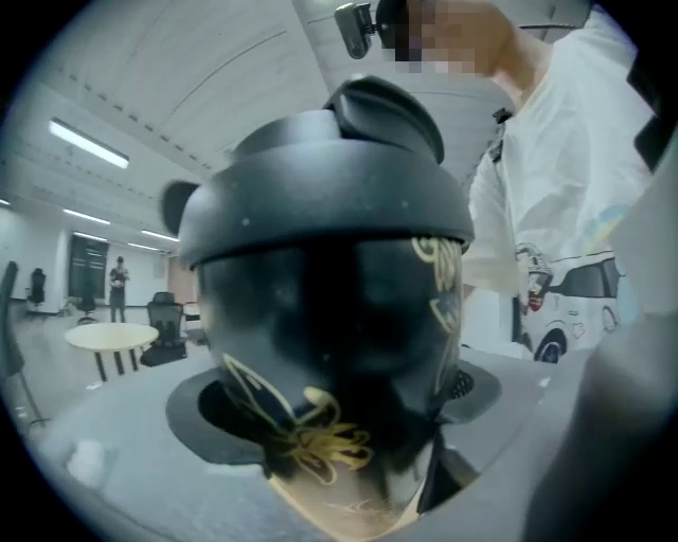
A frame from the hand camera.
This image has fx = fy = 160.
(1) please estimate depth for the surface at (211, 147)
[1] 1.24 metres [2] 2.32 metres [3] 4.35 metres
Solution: 1
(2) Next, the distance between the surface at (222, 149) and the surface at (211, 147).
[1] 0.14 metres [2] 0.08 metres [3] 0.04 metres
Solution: 1
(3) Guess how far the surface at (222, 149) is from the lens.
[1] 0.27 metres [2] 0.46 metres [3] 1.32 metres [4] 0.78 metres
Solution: 3
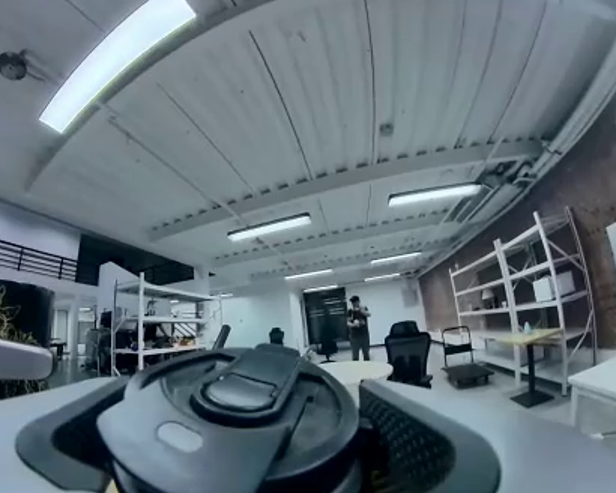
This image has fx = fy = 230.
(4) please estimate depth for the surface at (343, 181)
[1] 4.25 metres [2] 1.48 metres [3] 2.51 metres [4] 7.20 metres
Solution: 3
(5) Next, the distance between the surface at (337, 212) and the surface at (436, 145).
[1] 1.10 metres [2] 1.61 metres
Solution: 2
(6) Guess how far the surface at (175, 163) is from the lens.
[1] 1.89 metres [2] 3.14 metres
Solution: 1
